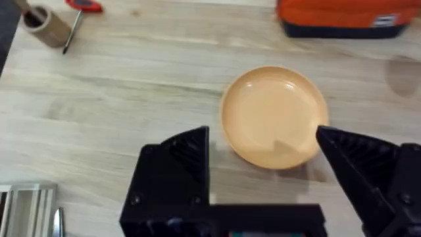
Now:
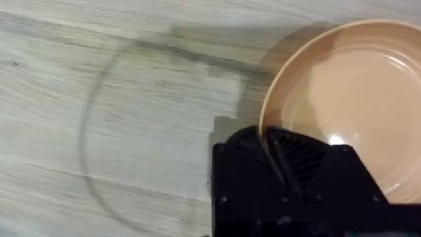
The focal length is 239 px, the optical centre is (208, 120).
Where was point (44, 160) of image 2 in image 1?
[107, 147]
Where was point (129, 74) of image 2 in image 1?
[155, 99]
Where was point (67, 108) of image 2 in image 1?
[122, 118]
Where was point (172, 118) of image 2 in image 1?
[177, 119]
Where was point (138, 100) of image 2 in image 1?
[159, 111]
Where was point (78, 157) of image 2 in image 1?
[126, 144]
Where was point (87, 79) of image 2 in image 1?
[134, 104]
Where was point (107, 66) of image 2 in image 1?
[144, 96]
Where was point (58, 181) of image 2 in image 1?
[113, 158]
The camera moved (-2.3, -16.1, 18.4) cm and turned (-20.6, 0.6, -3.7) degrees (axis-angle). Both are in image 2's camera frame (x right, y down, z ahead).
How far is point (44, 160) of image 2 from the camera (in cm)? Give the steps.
Same point in image 1: (107, 147)
Lens distortion: small
Corrected for the turn = (107, 147) rotated by (20.6, -0.6, 3.7) degrees = (102, 53)
Parallax in y = 53 - 160 = -107 px
Pixels from centre = 53 - 120 = -67 px
Depth = (focal length * move down - pixels from centre * move ahead) / parallax = (239 * (-16.1) - (-67) * 18.4) / (-107) = (-3847.9 - (-1232.8)) / (-107) = -2615.1 / (-107) = 24.4 cm
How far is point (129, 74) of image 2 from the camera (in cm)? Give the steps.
Same point in image 1: (155, 99)
Lens distortion: small
Corrected for the turn = (155, 99) rotated by (20.6, -0.6, 3.7) degrees = (151, 1)
Parallax in y = 1 - 74 = -73 px
Pixels from centre = 1 - 120 = -119 px
Depth = (focal length * move down - pixels from centre * move ahead) / parallax = (239 * (-16.1) - (-119) * 18.4) / (-73) = (-3847.9 - (-2189.6)) / (-73) = -1658.3 / (-73) = 22.7 cm
